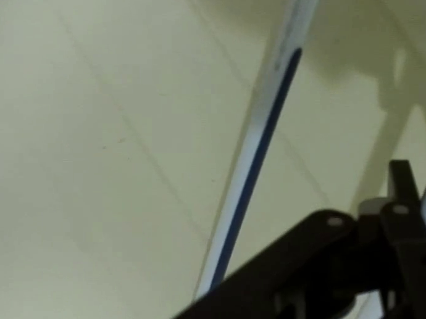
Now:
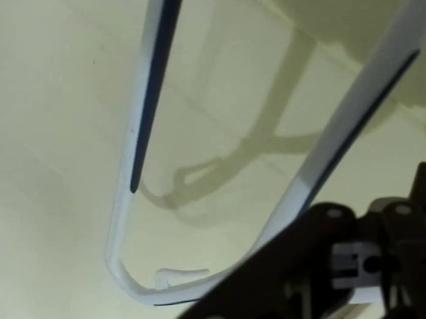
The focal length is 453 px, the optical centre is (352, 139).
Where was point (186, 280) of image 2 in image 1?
out of view
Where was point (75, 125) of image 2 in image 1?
[39, 190]
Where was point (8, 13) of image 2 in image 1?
[24, 64]
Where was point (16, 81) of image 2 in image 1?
out of view
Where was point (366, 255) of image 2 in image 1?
on the gripper
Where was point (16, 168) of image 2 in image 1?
out of view
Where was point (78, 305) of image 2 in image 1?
out of view
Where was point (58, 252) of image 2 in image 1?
out of view
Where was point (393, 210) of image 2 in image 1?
on the gripper
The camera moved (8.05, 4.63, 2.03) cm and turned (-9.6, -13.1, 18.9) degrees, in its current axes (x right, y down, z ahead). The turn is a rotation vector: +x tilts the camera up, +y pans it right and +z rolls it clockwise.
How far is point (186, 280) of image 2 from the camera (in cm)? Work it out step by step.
Same point in image 1: out of view, so can't triangulate
Depth ≈ 37.0 cm
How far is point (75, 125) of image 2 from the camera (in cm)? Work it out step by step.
Same point in image 1: (39, 190)
Lens distortion: small
Corrected for the turn = (39, 190) rotated by (9.6, 13.1, -18.9) degrees = (192, 184)
Disparity in x = 192 - 75 = 117 px
Pixels from centre = 192 - 352 = -160 px
Depth = (focal length · move right - pixels from centre · move ahead) / disparity = (453 · 8.05 - (-160) · 2.03) / 117 = (3646.65 - (-324.8)) / 117 = 3971.45 / 117 = 33.9 cm
